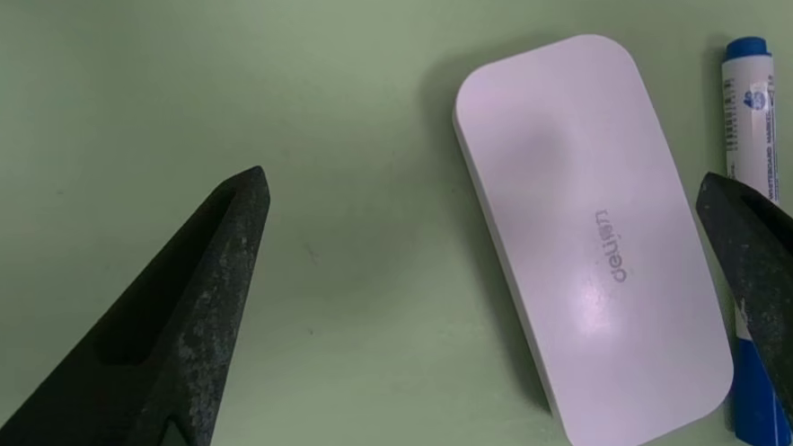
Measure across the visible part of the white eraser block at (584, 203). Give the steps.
Actual span ≈ 13.1 cm
Edge pixels: (531, 49), (664, 434)
Apparent span = sqrt((664 - 531)^2 + (434 - 49)^2) = 407 px
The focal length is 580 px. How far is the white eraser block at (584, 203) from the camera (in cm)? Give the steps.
Distance = focal length * actual span / apparent span = 580 * 13.1 / 407 = 18.7 cm
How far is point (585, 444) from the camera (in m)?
0.182
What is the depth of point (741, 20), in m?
0.218
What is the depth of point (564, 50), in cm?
18.3
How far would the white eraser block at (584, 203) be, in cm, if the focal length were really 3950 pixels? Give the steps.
Distance = focal length * actual span / apparent span = 3950 * 13.1 / 407 = 127.1 cm
